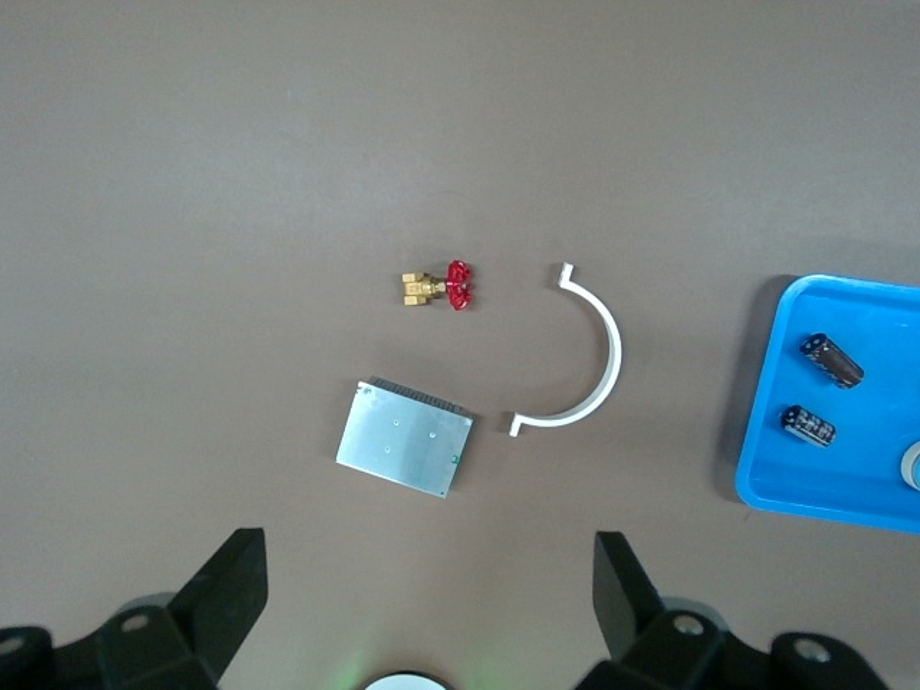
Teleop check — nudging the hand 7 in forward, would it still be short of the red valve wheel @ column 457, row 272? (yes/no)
yes

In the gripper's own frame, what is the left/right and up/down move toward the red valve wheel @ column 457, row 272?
0.1 in right, 4.2 in up

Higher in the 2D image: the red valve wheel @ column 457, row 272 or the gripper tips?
the red valve wheel @ column 457, row 272

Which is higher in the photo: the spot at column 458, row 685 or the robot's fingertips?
the robot's fingertips

